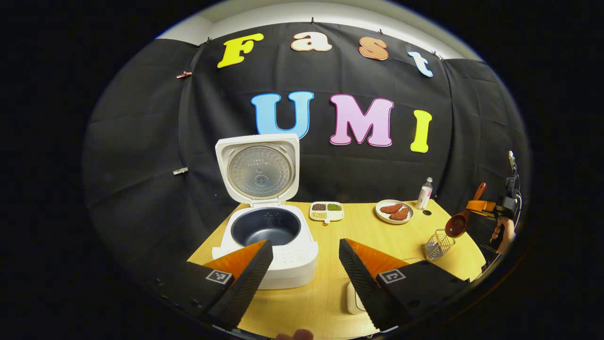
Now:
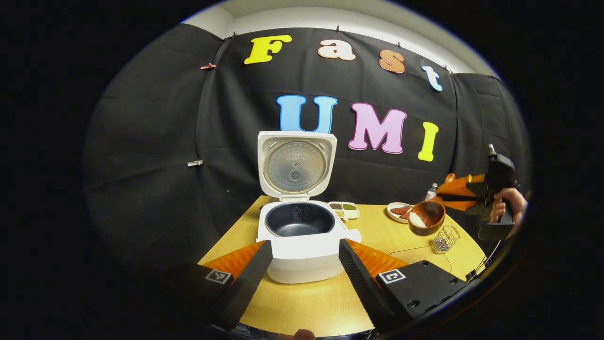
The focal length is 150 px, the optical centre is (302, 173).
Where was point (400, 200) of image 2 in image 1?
[393, 197]
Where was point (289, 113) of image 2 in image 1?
[264, 112]
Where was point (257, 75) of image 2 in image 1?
[231, 77]
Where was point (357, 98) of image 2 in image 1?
[337, 90]
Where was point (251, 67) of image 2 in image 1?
[225, 70]
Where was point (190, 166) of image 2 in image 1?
[176, 174]
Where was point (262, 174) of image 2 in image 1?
[227, 181]
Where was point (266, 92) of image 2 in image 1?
[241, 93]
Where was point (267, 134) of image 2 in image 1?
[224, 142]
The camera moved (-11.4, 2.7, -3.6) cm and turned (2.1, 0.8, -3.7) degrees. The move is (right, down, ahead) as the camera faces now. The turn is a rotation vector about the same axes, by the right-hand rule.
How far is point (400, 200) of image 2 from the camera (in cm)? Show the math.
Match in image 1: (393, 197)
Lens distortion: too large to triangulate
Estimated depth: about 85.4 cm
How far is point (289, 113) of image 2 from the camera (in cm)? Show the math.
Match in image 1: (264, 112)
Lens distortion: too large to triangulate
Estimated depth: about 76.0 cm
